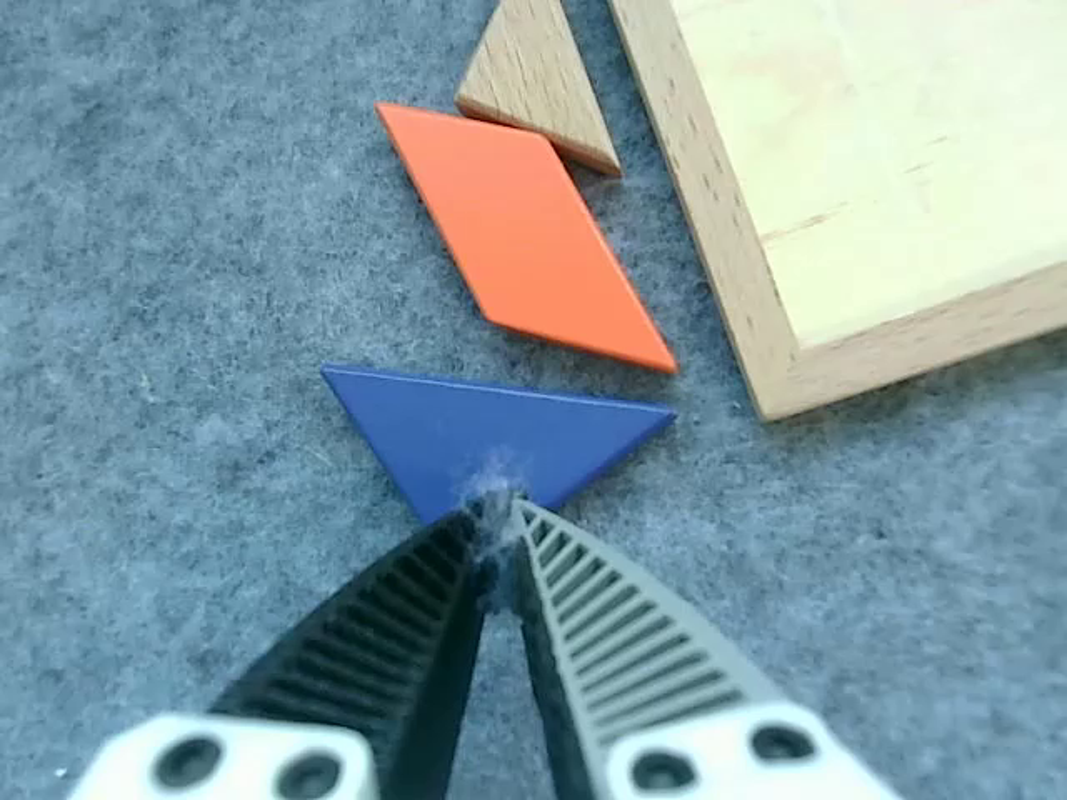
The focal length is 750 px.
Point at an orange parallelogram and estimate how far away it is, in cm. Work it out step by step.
Position in the image: (536, 259)
Endpoints: (462, 274), (584, 204)
Size in pixels = √((584 − 462)² + (274 − 204)²) = 141 px
Real size ≈ 2.5 cm
Distance from the camera = focal length × real size / size in pixels = 750 × 2.5 / 141 = 13.3 cm
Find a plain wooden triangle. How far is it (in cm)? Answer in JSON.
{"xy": [524, 82], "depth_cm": 13.8}
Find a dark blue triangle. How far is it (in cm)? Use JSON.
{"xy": [454, 440], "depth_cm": 13.4}
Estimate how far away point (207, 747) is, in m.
0.07
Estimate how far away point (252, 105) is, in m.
0.16
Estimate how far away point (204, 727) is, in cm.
7.3
